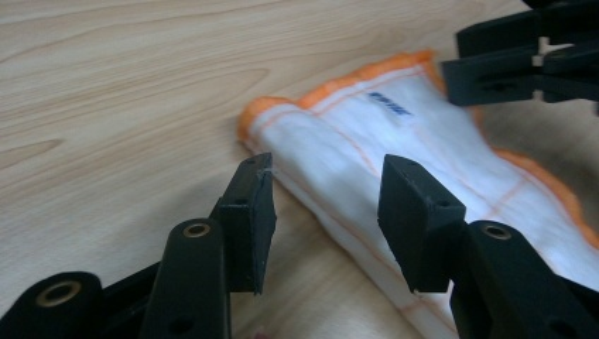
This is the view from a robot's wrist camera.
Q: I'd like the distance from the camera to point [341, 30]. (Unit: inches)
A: around 7.9 in
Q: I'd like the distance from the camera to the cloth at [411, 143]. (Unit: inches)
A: around 6.1 in
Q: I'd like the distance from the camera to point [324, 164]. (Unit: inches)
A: around 4.6 in
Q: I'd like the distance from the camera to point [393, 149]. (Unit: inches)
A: around 5.9 in
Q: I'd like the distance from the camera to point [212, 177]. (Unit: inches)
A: around 5.0 in
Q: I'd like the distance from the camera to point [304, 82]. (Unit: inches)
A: around 6.6 in
